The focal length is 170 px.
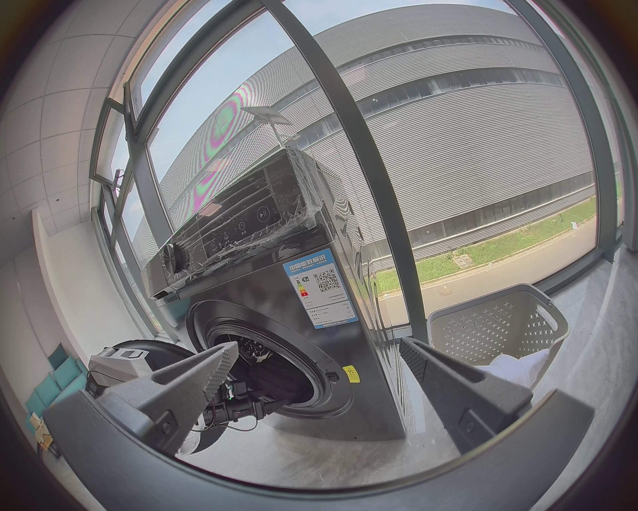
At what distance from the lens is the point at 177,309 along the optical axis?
0.363 m

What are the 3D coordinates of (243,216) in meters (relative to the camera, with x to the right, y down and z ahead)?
(-0.097, -0.050, 0.212)

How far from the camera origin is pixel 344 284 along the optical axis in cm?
21.7

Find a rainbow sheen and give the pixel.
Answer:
[226, 127]

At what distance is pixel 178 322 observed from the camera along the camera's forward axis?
1.273ft

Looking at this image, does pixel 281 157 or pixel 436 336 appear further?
pixel 436 336

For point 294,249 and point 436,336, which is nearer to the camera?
point 294,249

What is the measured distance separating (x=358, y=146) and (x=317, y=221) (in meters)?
0.423

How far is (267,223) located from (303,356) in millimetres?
248

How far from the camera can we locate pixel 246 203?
207 mm

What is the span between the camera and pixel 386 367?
28.0cm

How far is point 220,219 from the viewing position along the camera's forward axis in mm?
227

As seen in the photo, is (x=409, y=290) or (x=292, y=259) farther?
(x=409, y=290)

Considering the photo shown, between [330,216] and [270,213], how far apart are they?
78mm

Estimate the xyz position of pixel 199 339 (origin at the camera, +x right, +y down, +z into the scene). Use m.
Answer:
(-0.326, 0.234, 0.391)

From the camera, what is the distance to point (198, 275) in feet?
0.907

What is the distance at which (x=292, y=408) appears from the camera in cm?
39.9

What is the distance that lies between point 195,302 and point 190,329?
0.464 feet
